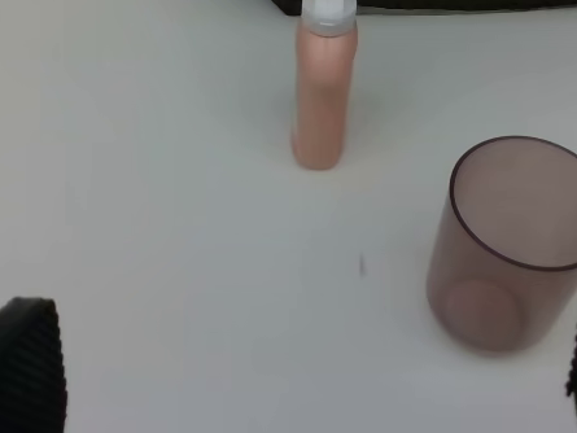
Rejecting the object shown lower in the frame, which of the pink white-capped bottle @ 328,31 or the mauve cup would be chosen? the pink white-capped bottle
If the pink white-capped bottle @ 328,31 tows the mauve cup behind it, which way is the pair heading in the image, left or right? left
To tap the mauve cup on the edge nearest to the gripper, which edge should the gripper aim for, right or left as seen by the camera? left
